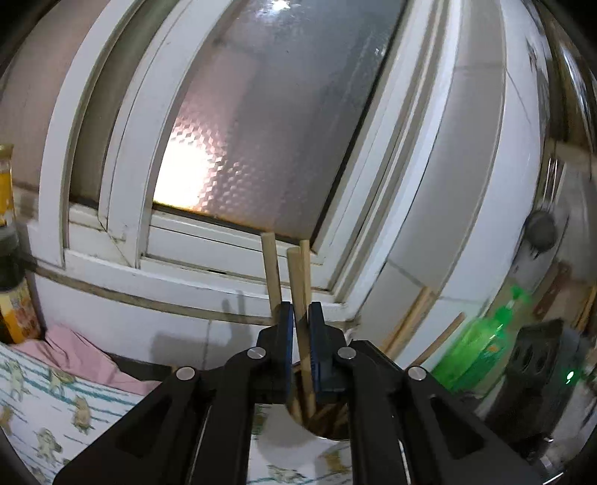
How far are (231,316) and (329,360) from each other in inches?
7.75

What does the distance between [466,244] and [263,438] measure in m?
0.293

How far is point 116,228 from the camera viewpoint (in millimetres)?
185

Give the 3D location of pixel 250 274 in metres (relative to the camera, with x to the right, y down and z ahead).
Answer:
(-0.062, 0.035, 0.307)

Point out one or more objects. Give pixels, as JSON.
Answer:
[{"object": "chopstick", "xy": [307, 336]}, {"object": "metal holder", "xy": [328, 435]}]

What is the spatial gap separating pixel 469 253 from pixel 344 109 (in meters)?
0.253

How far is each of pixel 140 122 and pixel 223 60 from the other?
136 mm

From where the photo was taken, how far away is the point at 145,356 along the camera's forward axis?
0.219 meters

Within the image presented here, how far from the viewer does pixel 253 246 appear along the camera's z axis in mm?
300

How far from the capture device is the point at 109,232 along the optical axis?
0.601 feet

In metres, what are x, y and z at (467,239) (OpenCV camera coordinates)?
(0.184, -0.010, 0.197)

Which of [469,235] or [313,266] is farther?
[313,266]

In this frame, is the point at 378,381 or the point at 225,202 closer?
the point at 378,381

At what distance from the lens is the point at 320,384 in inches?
2.72

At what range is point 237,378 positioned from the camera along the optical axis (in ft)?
0.214

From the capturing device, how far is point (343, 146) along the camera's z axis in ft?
1.002

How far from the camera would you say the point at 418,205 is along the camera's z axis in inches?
10.50

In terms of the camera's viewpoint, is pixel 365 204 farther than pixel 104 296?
Yes
